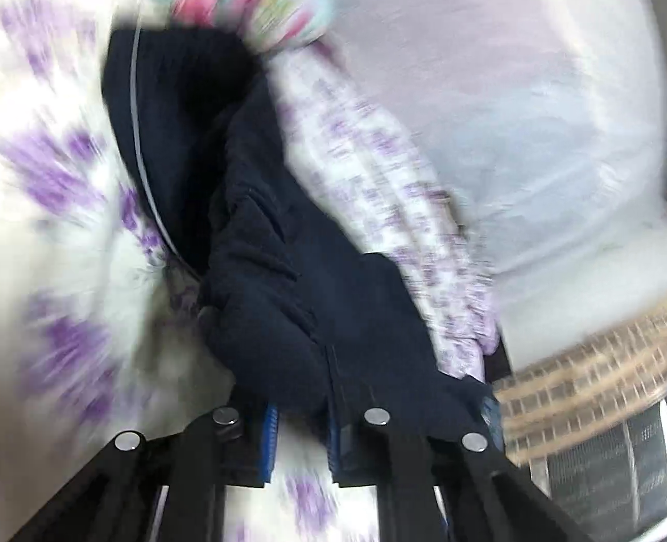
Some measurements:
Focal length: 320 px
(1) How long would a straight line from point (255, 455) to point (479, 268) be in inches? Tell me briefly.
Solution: ~36.7 inches
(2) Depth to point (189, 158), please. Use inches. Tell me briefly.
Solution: About 6.0 inches.
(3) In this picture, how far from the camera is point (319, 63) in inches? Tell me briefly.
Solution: About 21.9 inches.
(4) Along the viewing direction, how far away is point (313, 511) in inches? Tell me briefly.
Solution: The camera is 5.9 inches from point (313, 511).
